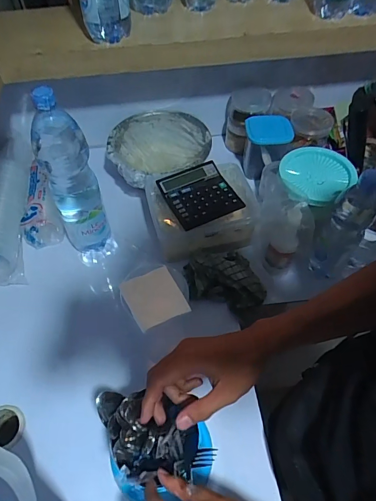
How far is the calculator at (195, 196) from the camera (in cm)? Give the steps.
Opposite edges: (168, 207), (227, 182)
True size ≈ 12.3 cm
Size in pixels = √((227 - 168)² + (207 - 182)²) = 64 px
Focal length ≈ 360 px
Distance = focal length × true size / size in pixels = 360 × 12.3 / 64 = 69.2 cm
